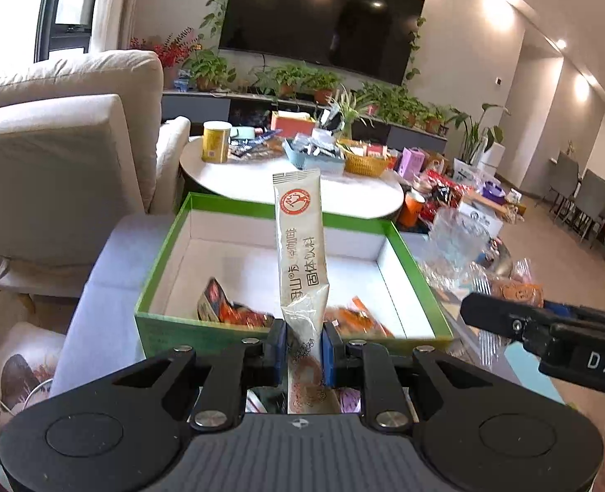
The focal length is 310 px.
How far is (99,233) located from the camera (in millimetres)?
566

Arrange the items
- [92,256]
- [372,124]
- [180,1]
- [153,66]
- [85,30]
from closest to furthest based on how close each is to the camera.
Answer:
[153,66] → [92,256] → [85,30] → [180,1] → [372,124]

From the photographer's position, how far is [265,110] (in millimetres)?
2103

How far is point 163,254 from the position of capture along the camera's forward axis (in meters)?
0.269

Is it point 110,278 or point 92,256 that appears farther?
point 92,256

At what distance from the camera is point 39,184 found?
38.6 centimetres

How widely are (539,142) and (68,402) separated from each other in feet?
14.300

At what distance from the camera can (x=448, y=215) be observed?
0.405 meters

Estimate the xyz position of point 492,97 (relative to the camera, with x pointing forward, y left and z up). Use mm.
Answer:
(2480, -1948, 1537)

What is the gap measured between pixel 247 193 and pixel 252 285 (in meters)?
0.440

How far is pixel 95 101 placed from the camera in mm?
342

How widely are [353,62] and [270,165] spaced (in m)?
1.784

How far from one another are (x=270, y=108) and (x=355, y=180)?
1.451 metres

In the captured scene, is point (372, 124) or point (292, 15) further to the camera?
point (372, 124)

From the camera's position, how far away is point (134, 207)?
55.1 centimetres

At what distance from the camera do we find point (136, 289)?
0.996ft

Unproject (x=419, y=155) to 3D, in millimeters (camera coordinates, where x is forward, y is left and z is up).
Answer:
(2288, -930, 729)

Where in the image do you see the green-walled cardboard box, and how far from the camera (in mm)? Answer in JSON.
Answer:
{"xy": [201, 335], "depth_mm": 216}
